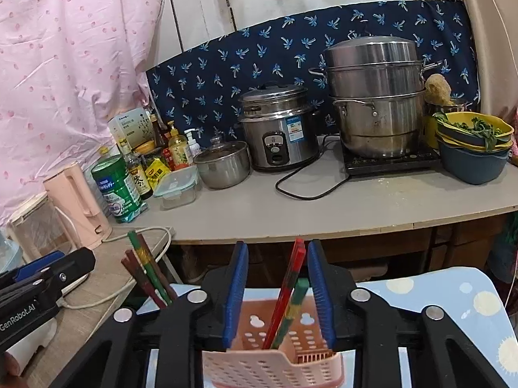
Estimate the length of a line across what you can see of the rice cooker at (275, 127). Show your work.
True span ≈ 22.6 cm
Edges: (243, 131), (313, 123)
Span in the image = √((313 − 243)² + (131 − 123)²) = 70 px
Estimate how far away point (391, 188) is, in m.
0.587
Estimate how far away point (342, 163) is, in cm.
78.4
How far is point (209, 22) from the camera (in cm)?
94.6
